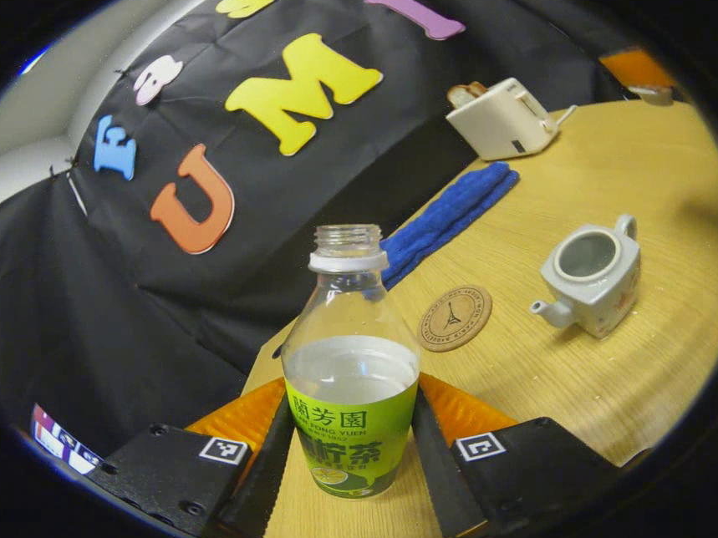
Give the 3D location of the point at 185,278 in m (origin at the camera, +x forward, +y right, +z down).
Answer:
(0.664, -0.504, 0.033)

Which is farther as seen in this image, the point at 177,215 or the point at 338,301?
the point at 177,215

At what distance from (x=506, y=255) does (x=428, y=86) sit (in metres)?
0.52

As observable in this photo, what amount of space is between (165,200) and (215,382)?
0.64m

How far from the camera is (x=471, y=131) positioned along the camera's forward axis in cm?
46.1

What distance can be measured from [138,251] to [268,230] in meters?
0.48

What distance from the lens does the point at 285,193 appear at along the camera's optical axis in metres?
0.60

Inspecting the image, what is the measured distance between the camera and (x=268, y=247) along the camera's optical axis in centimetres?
64.3

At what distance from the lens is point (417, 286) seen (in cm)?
36.7

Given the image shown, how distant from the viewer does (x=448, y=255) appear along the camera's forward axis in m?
0.37

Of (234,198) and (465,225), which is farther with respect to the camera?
(234,198)

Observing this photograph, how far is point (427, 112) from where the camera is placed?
510 millimetres

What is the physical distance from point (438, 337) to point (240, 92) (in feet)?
2.43

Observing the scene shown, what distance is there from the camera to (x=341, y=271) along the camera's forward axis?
0.09 m

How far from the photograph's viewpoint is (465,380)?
7.17 inches

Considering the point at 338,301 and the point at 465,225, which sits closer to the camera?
the point at 338,301

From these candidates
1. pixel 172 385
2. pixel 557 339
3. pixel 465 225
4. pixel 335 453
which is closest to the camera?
pixel 335 453

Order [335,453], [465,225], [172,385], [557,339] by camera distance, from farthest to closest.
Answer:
[172,385] > [465,225] > [557,339] > [335,453]

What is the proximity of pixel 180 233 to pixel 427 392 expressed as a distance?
77.4 centimetres

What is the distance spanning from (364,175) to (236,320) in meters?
0.59

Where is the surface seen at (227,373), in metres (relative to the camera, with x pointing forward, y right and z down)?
(0.714, -0.412, 0.380)

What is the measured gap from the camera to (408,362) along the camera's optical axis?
9.6cm

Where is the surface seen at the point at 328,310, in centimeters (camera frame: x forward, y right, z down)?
(9.6, -1.1, 1.7)
